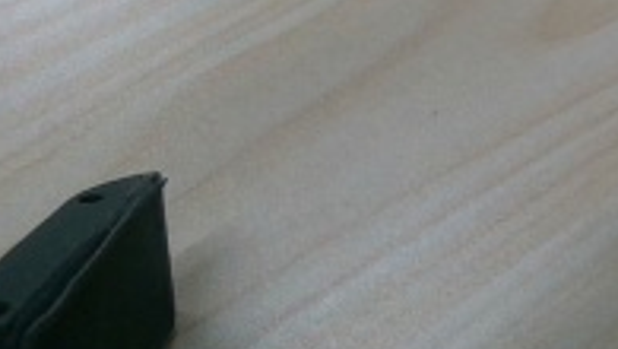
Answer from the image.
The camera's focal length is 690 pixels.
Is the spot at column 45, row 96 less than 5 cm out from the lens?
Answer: no
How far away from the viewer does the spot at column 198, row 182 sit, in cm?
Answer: 12.0 cm
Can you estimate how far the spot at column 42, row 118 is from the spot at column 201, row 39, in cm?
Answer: 3.2 cm
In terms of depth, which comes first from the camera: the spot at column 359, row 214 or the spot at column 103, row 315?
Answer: the spot at column 103, row 315
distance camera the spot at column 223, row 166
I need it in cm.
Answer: 12.1 cm
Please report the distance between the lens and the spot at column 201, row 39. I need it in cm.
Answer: 13.4 cm
